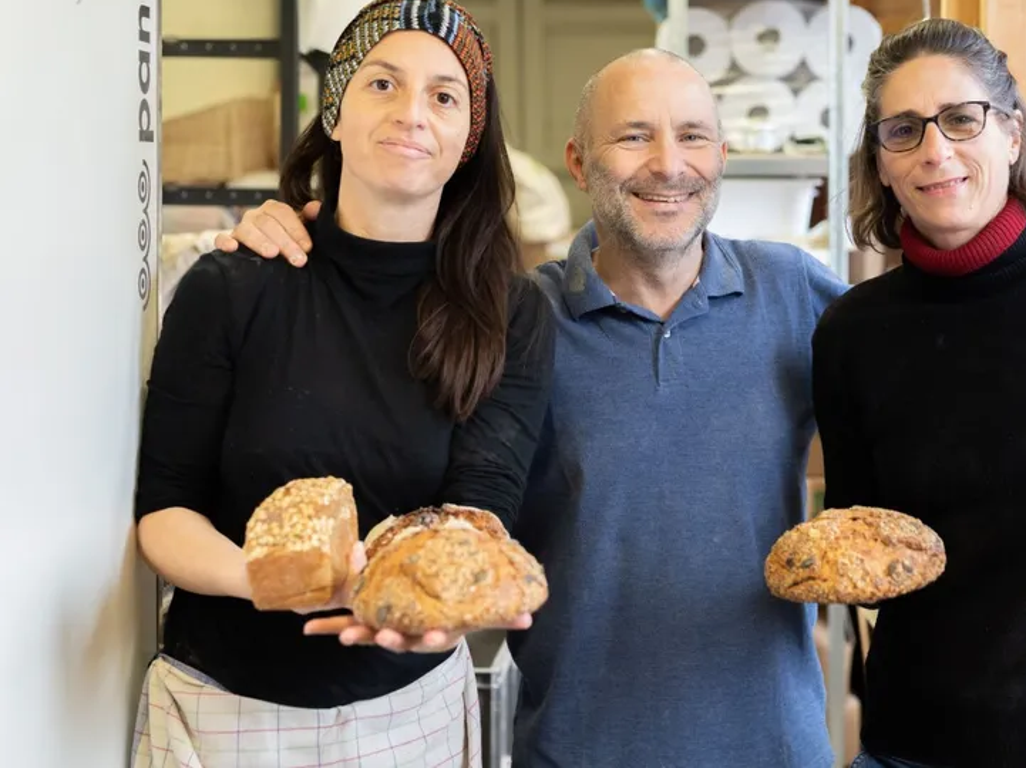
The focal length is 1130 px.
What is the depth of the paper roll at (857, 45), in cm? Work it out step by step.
Endpoints: (855, 5), (855, 84)
Physical size ≈ 23.9 cm
Size in pixels = 84 − 5 = 79 px
Distance = focal length × physical size / size in pixels = 1130 × 23.9 / 79 = 341.9 cm
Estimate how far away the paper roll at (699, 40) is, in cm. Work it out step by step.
Endpoints: (659, 23), (729, 70)
Physical size ≈ 23.6 cm
Size in pixels = √((729 − 659)² + (70 − 23)²) = 84 px
Distance = focal length × physical size / size in pixels = 1130 × 23.6 / 84 = 317.5 cm
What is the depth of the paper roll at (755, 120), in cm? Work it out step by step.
Endpoints: (719, 115), (795, 115)
Physical size ≈ 21.4 cm
Size in pixels = 795 − 719 = 76 px
Distance = focal length × physical size / size in pixels = 1130 × 21.4 / 76 = 318.2 cm
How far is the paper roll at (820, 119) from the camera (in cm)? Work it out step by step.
Endpoints: (795, 110), (861, 120)
Physical size ≈ 18.8 cm
Size in pixels = √((861 − 795)² + (120 − 110)²) = 67 px
Distance = focal length × physical size / size in pixels = 1130 × 18.8 / 67 = 317.1 cm
